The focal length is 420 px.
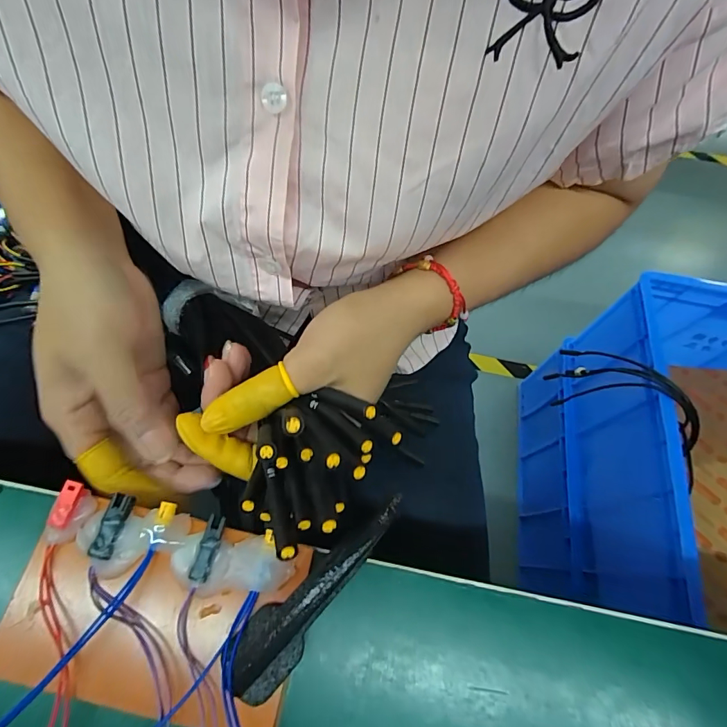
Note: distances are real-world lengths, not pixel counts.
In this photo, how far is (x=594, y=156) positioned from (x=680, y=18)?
9.0 centimetres

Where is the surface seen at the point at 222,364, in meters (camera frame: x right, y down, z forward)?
(-0.077, 0.000, 0.227)

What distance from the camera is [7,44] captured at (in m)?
0.16

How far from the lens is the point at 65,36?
0.537 ft

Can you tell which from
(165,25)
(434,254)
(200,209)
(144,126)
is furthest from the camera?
(434,254)

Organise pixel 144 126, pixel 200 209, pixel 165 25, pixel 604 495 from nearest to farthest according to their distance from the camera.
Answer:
pixel 165 25
pixel 144 126
pixel 200 209
pixel 604 495

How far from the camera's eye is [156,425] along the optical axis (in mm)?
216

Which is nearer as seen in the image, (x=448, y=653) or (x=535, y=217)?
(x=448, y=653)

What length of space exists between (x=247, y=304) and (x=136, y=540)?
0.613 ft

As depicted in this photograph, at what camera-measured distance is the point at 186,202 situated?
216mm

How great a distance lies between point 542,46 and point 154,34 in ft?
0.52

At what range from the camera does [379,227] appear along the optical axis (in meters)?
0.22

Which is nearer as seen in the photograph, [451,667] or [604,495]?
[451,667]

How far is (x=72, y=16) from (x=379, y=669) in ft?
0.99

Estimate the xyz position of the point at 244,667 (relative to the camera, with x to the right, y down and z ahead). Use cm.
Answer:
(-4.7, 11.8, 16.8)

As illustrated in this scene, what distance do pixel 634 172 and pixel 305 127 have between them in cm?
20.6

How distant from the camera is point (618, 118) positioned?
0.748 ft

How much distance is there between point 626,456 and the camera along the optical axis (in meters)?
0.65

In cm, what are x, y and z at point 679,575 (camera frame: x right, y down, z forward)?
(36.5, 24.4, 51.9)

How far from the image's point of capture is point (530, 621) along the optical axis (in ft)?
0.68

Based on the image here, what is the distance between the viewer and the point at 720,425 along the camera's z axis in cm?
74.9

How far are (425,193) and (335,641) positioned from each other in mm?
212

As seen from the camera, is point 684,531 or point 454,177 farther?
point 684,531
